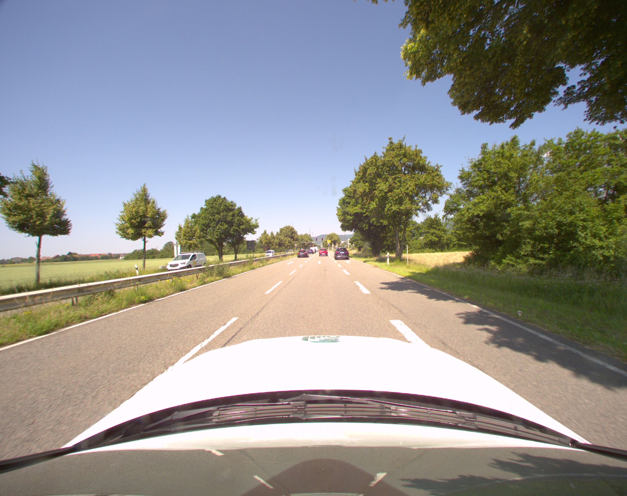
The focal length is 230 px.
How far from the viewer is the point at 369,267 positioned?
17910mm

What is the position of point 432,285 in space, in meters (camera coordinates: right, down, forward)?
(4.35, 1.46, 8.93)

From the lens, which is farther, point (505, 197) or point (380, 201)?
point (380, 201)

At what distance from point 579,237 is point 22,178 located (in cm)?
3675

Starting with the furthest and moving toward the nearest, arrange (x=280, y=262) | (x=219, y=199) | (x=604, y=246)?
(x=219, y=199) > (x=280, y=262) > (x=604, y=246)

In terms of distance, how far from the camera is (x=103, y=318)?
5546 mm

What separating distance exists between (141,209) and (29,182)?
9.54m

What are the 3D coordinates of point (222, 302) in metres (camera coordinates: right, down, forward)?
(-2.78, 1.62, 6.85)

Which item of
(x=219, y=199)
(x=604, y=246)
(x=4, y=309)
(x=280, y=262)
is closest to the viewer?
(x=4, y=309)

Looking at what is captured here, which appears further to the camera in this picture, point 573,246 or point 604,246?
point 573,246

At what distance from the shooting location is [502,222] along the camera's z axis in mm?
16495

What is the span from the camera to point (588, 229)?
12.5 m

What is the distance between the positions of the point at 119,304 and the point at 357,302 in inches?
260

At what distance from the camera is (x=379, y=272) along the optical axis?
14523 millimetres

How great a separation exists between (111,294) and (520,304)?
461 inches

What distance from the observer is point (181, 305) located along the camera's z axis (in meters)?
6.67

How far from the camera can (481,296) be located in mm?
6559

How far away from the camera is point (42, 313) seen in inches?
208

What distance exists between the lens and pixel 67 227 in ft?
64.1

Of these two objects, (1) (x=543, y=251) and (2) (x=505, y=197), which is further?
(2) (x=505, y=197)

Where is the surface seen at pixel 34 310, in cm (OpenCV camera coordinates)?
(-622, 138, 515)

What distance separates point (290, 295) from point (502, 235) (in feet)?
54.6

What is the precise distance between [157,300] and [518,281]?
37.3 ft
